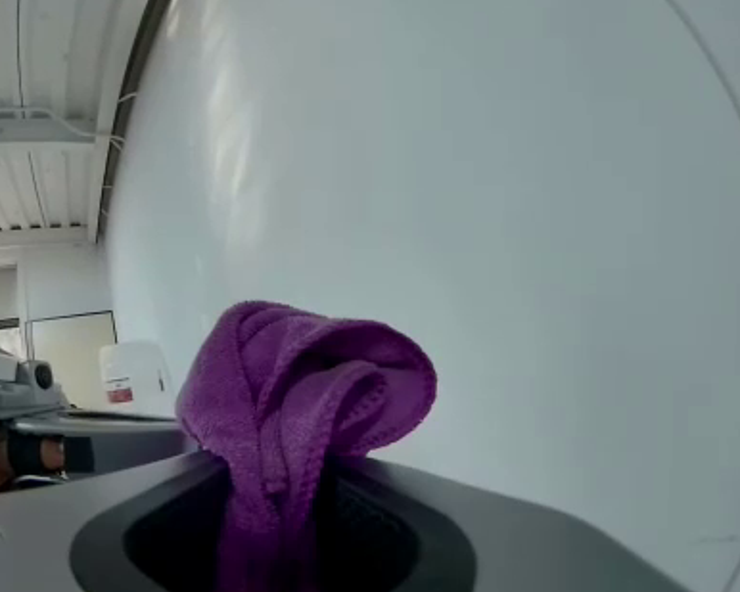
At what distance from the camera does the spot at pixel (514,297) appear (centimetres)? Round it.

roughly 27 centimetres

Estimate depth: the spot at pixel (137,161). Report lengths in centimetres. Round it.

roughly 114 centimetres

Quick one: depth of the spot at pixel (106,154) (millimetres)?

roughly 1426 millimetres

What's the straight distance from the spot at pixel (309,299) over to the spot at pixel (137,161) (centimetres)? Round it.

roughly 151 centimetres

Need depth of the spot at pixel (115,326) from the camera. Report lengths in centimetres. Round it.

roughly 243 centimetres

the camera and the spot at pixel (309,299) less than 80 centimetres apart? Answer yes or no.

yes

